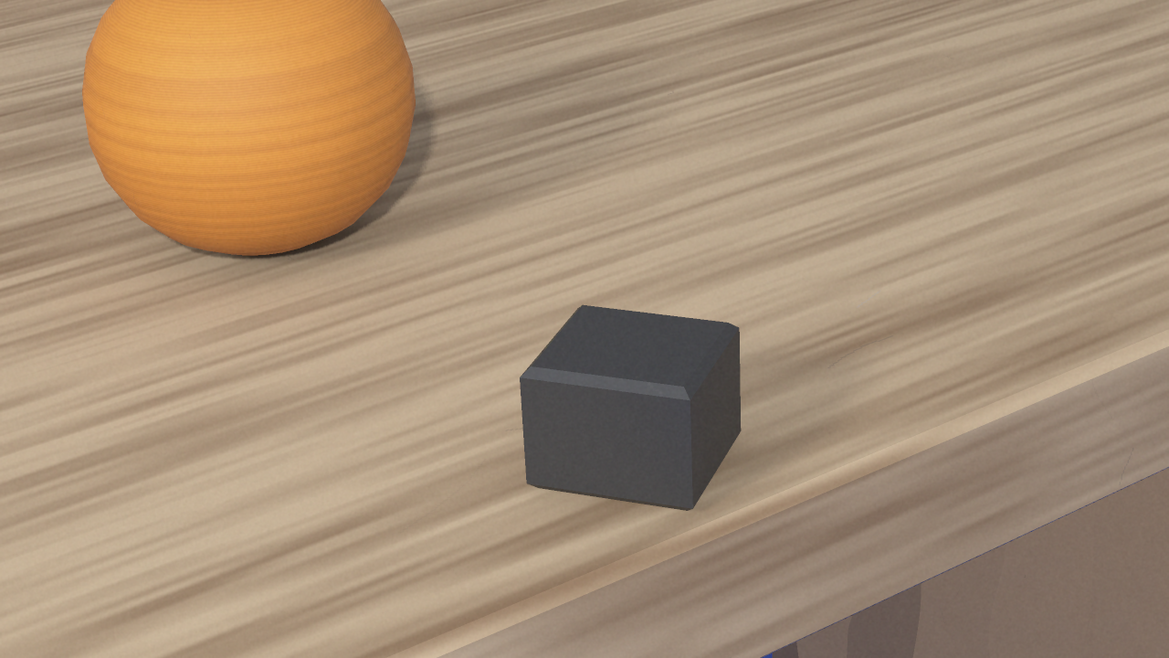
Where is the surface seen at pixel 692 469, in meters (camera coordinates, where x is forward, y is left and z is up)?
(0.331, -0.017, -0.022)

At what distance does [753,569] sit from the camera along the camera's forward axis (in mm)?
339

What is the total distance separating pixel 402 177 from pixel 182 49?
8.1cm

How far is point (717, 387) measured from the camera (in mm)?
338

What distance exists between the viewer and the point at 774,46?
535 mm

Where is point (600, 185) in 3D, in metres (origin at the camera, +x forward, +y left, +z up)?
(0.458, -0.003, 0.031)

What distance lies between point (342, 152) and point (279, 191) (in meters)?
0.014

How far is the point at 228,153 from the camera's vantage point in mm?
398

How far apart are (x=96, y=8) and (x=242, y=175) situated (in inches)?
8.29

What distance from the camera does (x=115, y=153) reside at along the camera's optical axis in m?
0.408

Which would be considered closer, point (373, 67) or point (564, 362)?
point (564, 362)

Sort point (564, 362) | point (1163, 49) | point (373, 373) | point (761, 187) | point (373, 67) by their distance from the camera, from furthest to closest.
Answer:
point (1163, 49), point (761, 187), point (373, 67), point (373, 373), point (564, 362)

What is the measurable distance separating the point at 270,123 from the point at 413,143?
0.091 metres

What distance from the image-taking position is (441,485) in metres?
0.346

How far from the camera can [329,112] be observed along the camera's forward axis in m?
0.401

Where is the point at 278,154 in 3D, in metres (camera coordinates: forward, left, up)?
(0.400, 0.057, 0.033)

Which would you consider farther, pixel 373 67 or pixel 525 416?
pixel 373 67

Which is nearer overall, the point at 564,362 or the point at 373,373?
the point at 564,362

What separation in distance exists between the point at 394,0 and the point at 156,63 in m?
0.192

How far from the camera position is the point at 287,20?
15.74 inches

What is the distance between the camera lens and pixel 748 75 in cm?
51.6

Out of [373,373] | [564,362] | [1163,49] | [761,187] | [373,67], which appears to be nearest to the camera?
[564,362]

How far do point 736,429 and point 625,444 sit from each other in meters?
0.027
